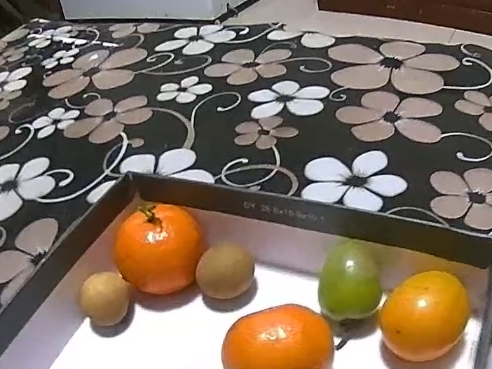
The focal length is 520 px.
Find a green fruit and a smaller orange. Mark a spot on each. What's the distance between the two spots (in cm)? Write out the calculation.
Green fruit: pixel (349, 293), depth: about 20.2 cm
Smaller orange: pixel (423, 318), depth: about 18.1 cm
Offset in the image plane: about 2.5 cm
Depth offset = 20.2 - 18.1 = 2.1 cm
Straight-line distance = sqrt(offset in the image plane^2 + depth offset^2) = sqrt(2.5^2 + 2.1^2) = 3.3 cm
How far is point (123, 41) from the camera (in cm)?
50.2
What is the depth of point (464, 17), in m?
1.457
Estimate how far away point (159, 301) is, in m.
0.240
